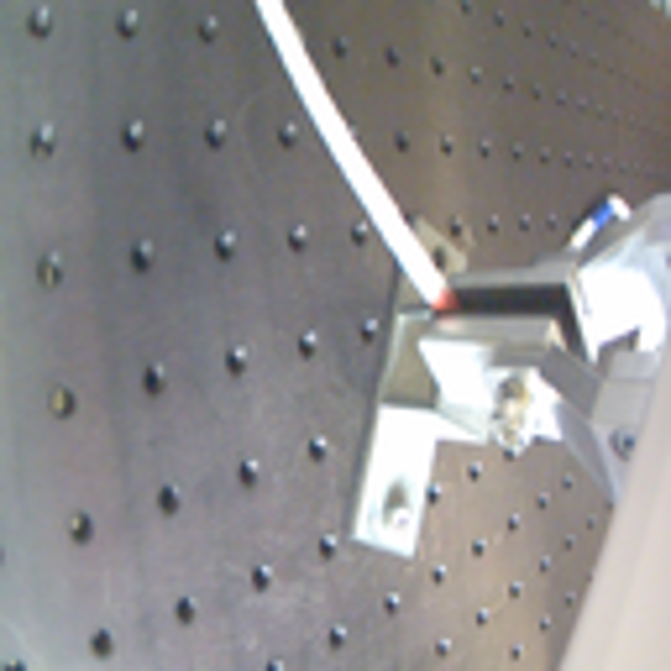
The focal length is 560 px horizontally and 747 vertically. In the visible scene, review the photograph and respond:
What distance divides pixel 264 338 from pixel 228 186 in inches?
1.37

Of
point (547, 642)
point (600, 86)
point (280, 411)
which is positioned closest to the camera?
point (280, 411)

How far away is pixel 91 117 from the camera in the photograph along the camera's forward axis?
0.433 ft

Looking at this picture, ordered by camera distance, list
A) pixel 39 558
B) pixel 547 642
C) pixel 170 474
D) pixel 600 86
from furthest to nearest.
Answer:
pixel 600 86, pixel 547 642, pixel 170 474, pixel 39 558

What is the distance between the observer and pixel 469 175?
8.60 inches

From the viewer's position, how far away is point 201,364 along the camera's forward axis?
15.0 cm

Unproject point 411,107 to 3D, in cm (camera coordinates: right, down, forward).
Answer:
(2.9, -6.5, 20.0)

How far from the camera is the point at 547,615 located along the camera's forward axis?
0.827 ft

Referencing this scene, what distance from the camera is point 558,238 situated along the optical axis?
0.850 feet

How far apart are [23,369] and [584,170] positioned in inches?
10.84

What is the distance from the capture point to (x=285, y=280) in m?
0.166

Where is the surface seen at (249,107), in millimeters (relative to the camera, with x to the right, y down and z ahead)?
(-25, -52, 160)

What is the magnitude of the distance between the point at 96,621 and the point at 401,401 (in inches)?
4.09

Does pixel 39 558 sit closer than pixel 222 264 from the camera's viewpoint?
Yes

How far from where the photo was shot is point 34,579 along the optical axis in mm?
121

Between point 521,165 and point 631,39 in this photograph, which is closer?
point 521,165

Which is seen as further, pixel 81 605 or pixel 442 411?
pixel 442 411

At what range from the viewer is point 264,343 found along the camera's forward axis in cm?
16.2

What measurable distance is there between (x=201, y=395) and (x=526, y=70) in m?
0.197

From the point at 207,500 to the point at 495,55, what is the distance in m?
0.189

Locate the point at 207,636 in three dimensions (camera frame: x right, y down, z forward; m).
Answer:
(-0.036, 0.064, 0.148)

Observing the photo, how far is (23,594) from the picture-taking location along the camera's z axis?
0.391 ft

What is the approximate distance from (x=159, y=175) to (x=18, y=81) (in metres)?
0.042
